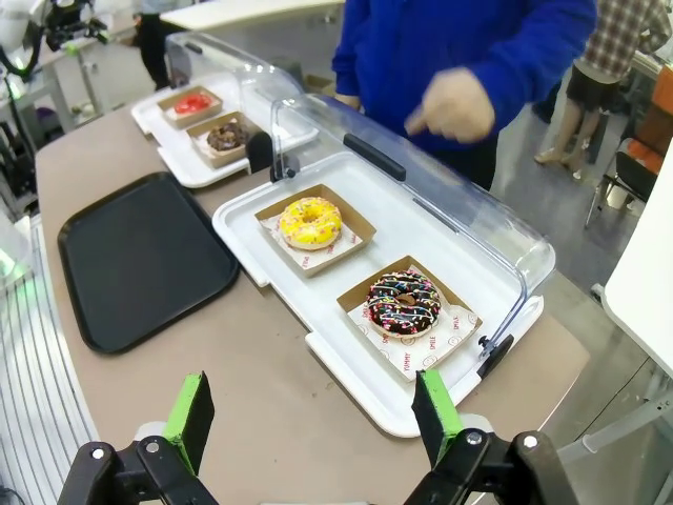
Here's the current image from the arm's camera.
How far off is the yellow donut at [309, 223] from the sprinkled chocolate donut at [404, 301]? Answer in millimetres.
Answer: That's roughly 180 millimetres.
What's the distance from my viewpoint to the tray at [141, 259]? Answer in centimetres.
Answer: It's about 55.6 centimetres away.
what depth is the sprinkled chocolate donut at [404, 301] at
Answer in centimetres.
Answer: 47.3 centimetres, roughly.
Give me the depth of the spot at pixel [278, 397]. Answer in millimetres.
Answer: That's 423 millimetres.
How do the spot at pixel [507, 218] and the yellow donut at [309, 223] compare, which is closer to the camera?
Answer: That's the spot at pixel [507, 218].
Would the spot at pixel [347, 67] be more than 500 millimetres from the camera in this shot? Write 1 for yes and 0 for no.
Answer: 1
